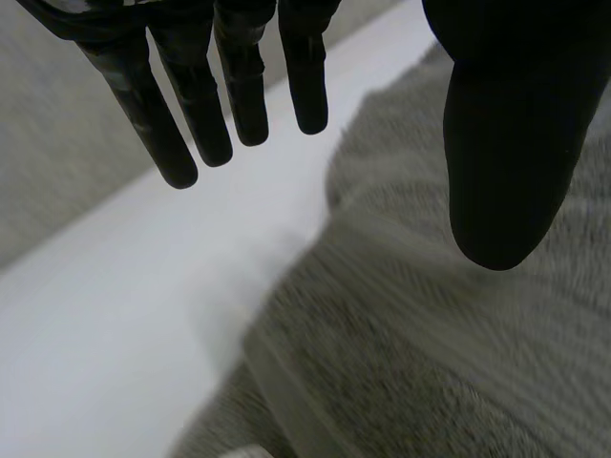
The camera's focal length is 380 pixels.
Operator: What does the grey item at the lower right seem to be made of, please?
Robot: It seems to be made of a soft woven or knitted fabric.
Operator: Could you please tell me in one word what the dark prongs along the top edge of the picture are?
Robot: Gripper
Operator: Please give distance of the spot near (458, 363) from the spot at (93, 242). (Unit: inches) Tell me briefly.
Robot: Straight line: 18.1 inches.
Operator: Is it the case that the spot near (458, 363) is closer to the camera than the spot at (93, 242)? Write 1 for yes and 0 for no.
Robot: 1
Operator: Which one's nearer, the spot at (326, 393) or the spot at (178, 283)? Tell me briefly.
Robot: Closer: the spot at (326, 393)
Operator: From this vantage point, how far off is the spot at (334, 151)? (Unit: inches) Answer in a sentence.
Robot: That's 14.4 inches.
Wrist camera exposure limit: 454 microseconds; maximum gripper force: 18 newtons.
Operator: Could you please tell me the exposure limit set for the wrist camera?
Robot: The wrist camera's exposure limit is 454 microseconds.
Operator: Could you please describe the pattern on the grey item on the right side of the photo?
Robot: Speckled grey with paler stripes
